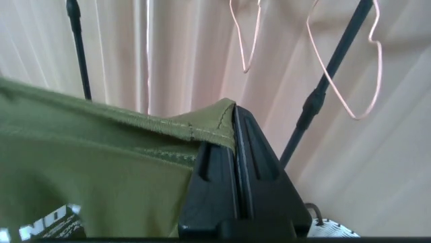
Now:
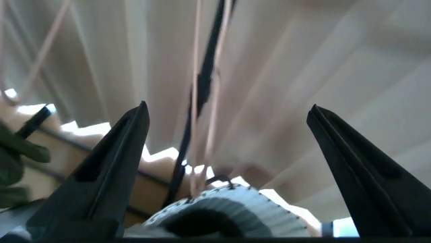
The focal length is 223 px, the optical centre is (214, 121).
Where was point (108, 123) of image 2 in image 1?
hidden
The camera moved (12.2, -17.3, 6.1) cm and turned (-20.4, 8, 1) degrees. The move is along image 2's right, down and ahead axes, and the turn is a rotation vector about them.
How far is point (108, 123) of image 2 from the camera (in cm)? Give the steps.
In image 1: hidden, so can't triangulate
Depth ≈ 103.3 cm
